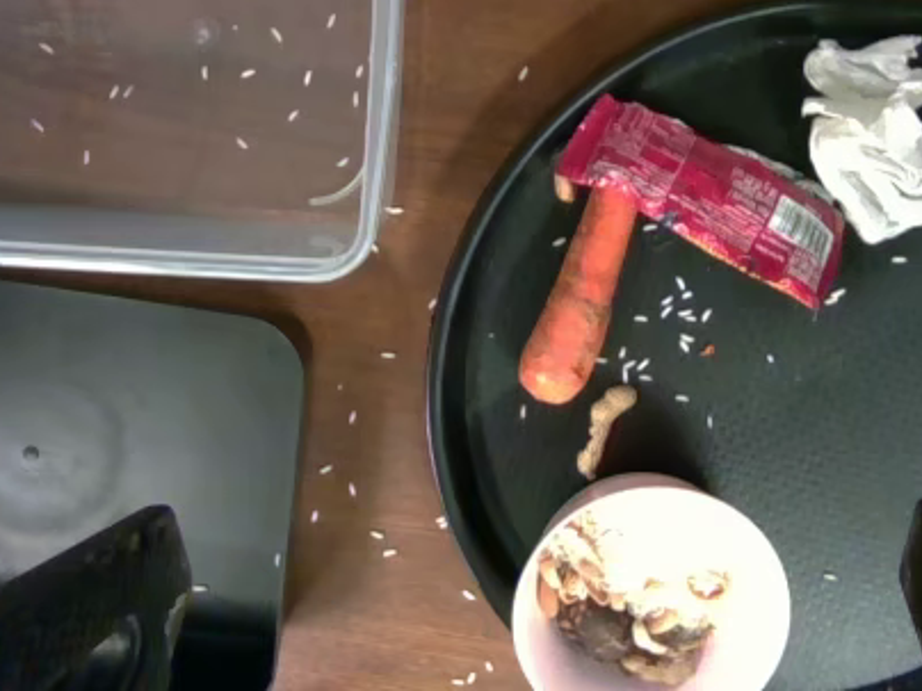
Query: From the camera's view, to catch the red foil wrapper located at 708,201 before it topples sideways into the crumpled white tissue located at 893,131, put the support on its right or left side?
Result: right
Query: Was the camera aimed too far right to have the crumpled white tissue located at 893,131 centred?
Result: no
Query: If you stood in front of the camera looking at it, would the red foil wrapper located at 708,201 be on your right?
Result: no
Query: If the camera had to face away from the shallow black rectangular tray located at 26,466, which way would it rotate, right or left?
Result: right
